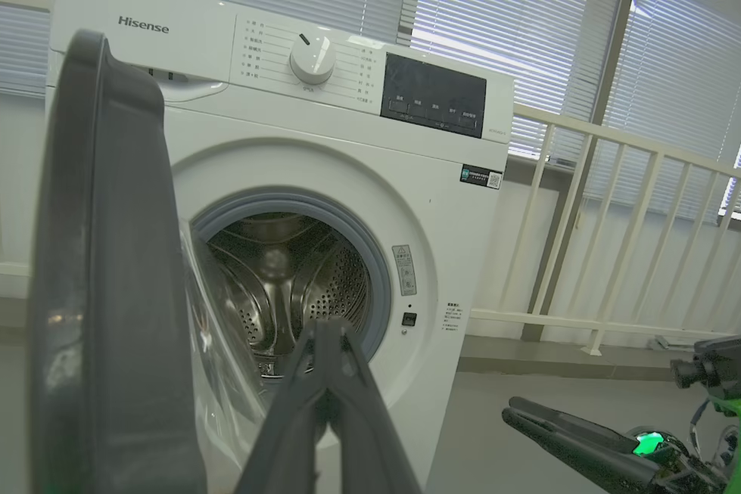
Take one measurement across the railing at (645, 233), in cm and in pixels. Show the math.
True span ≈ 72.1 cm
Edges: (616, 332), (671, 147)
Span in the image = √((671 - 616)² + (332 - 147)²) = 193 px
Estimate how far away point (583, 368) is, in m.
1.46
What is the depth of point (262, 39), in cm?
43.7
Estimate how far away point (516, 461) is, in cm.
94.9
